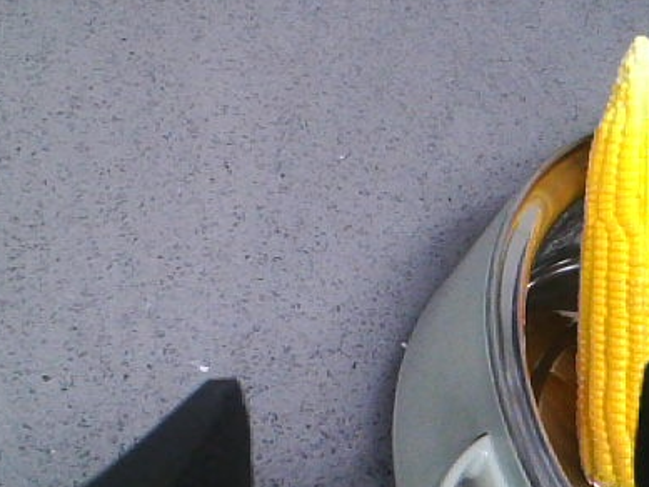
If this image is rotated 90 degrees counterclockwise, would the corn end up below or above the gripper? above
If I slice the image with a vertical cut through the gripper, which piece, right or left, would not contain the corn? left
